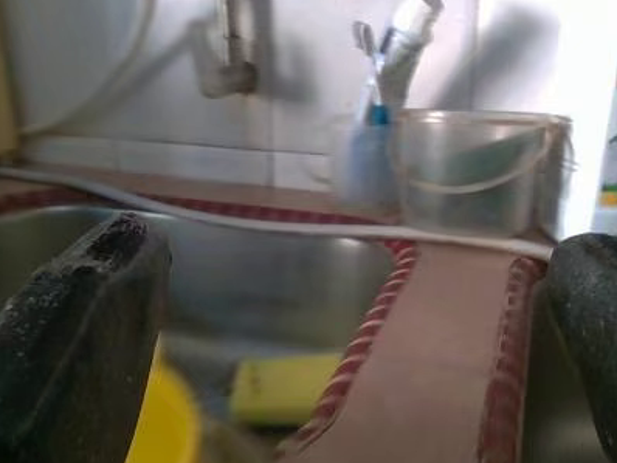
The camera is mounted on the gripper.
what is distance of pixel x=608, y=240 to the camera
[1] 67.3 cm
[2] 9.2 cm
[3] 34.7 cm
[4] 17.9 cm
2
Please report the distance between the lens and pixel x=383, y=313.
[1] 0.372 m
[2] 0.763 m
1
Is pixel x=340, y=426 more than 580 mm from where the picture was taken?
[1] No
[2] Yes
1
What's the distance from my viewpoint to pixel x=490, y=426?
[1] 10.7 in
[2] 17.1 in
1
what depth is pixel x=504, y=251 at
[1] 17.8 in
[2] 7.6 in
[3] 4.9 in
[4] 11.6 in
1
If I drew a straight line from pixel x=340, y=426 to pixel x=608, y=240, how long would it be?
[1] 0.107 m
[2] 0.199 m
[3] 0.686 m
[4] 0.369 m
2
